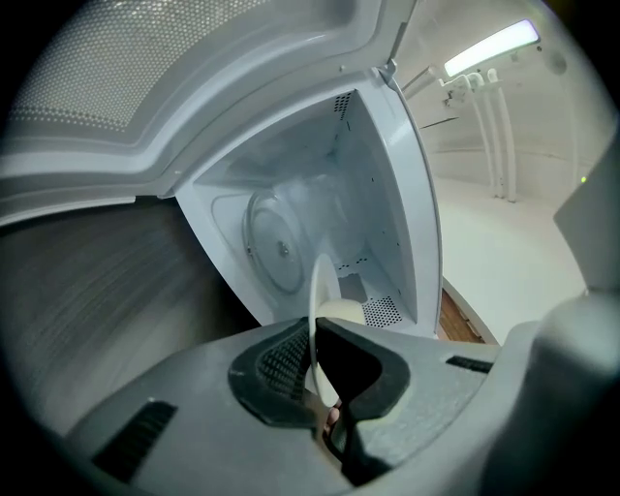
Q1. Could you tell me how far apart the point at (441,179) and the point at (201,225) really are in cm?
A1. 313.7

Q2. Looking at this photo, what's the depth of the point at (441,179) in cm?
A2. 188.9

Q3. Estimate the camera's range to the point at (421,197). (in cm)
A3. 10.8

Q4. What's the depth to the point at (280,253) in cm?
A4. 26.5

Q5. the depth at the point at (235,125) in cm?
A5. 8.6

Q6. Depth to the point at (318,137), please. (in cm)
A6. 17.5

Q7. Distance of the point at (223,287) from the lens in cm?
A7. 17.2

